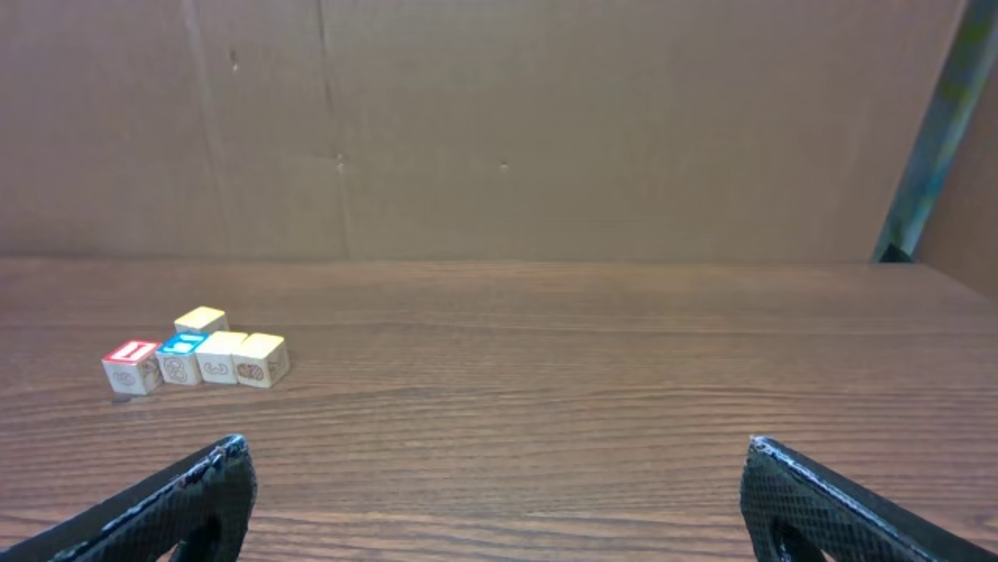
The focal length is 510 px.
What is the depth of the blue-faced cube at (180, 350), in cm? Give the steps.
True size: about 4.0 cm
Edges: (175, 382), (184, 333)
Apparent size = sqrt((184 - 175)^2 + (382 - 333)^2) = 50 px
Distance from the camera = focal length * true size / apparent size = 510 * 4.0 / 50 = 40.8 cm
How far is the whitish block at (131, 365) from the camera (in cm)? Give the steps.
True size: about 4.3 cm
Edges: (130, 341), (134, 394)
Apparent size = sqrt((134 - 130)^2 + (394 - 341)^2) = 53 px
Distance from the camera = focal length * true size / apparent size = 510 * 4.3 / 53 = 41.4 cm
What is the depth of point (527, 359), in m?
0.44
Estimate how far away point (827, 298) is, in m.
0.55
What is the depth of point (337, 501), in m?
0.31
